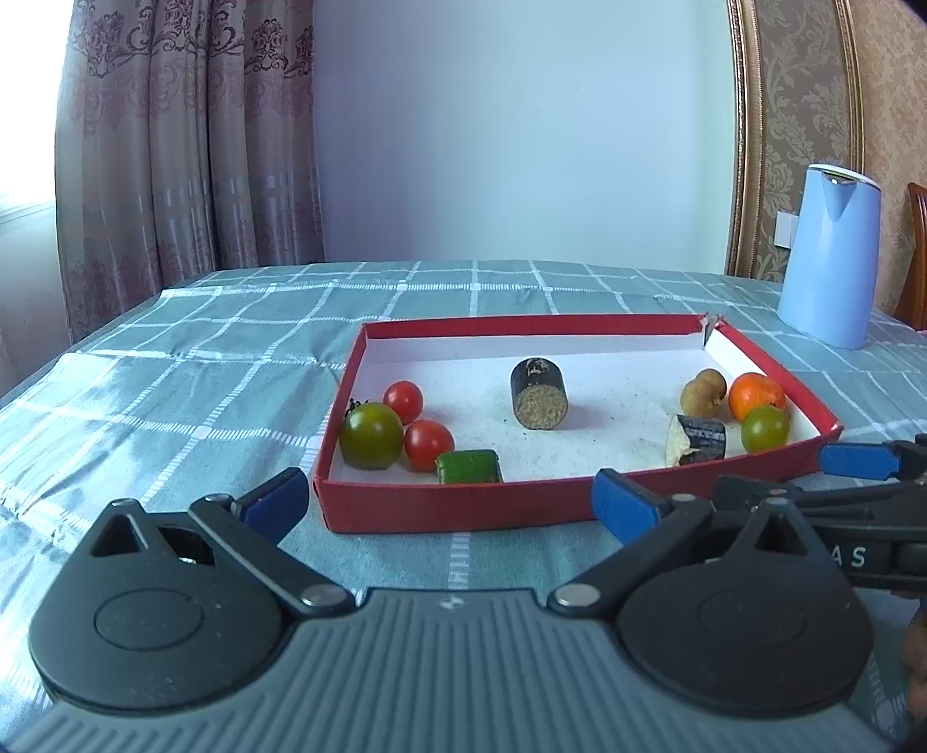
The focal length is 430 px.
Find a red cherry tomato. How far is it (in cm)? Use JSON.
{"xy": [426, 438], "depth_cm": 22.5}
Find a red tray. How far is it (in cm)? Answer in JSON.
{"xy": [654, 351], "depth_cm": 36.3}
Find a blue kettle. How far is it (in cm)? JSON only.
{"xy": [818, 307], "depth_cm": 41.1}
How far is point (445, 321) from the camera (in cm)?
34.8
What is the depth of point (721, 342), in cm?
34.7
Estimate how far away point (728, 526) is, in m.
0.079
